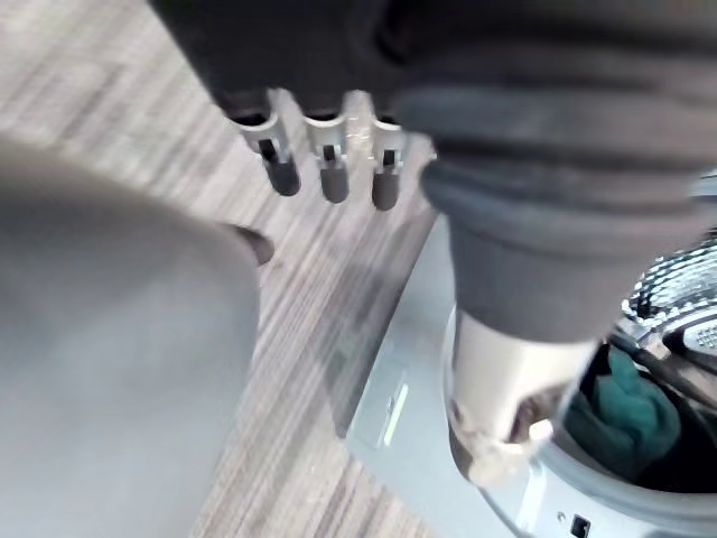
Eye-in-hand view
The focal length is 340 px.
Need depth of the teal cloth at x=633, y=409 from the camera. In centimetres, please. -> about 36 cm
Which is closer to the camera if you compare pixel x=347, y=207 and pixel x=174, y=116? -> pixel x=174, y=116
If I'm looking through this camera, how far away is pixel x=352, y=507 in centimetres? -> about 60 cm
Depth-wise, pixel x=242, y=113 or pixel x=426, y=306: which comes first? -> pixel x=242, y=113
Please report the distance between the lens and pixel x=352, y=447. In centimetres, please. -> about 57 cm
